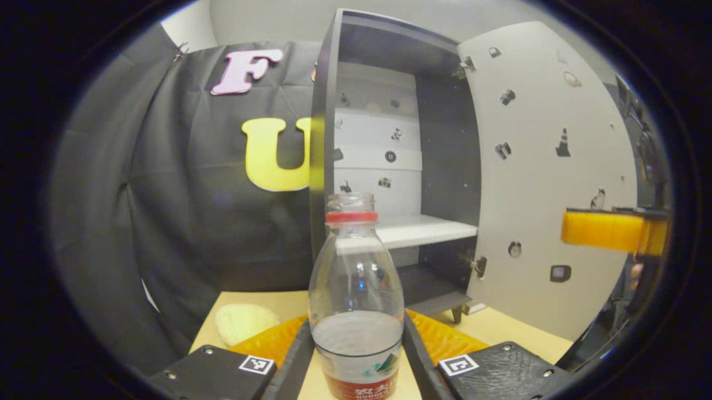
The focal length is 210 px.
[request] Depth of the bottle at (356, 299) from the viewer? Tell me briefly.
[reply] Approximately 0.097 m.
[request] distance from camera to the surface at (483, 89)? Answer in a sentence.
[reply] I'd say 0.382 m.
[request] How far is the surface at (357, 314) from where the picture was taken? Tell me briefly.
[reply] About 0.094 m.
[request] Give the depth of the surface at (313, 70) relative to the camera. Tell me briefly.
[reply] Close to 0.758 m.
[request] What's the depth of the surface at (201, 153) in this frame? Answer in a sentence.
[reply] It's about 0.602 m away.
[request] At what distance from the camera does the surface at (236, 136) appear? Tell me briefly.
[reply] Maybe 0.652 m.
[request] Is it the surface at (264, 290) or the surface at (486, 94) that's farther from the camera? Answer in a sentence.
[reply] The more distant is the surface at (264, 290).
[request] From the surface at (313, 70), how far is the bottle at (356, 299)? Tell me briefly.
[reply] About 0.997 m apart.
